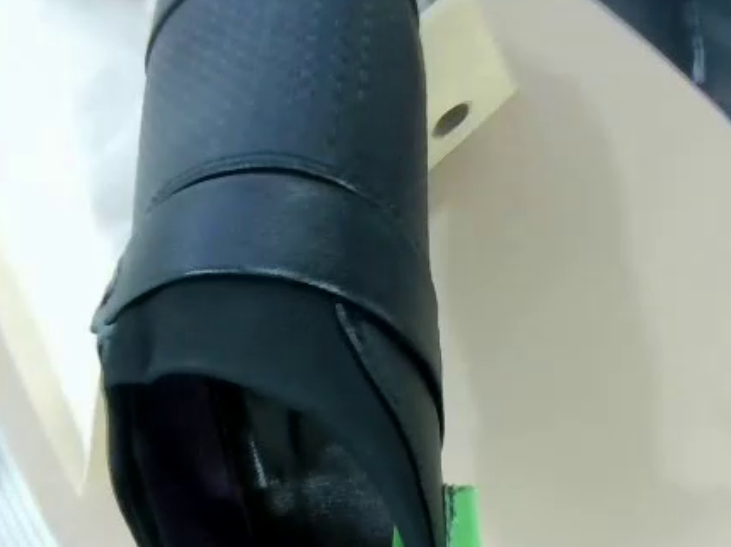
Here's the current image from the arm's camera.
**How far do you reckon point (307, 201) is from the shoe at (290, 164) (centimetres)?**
0.9 centimetres.

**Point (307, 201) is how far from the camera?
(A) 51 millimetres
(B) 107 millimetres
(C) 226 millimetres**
B

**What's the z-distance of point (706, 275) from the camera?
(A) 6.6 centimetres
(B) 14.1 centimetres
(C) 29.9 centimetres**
C

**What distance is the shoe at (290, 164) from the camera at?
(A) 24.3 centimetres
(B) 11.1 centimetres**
B

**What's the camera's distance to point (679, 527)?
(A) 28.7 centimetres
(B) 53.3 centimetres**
A

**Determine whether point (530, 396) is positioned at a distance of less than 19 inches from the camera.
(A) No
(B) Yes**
B

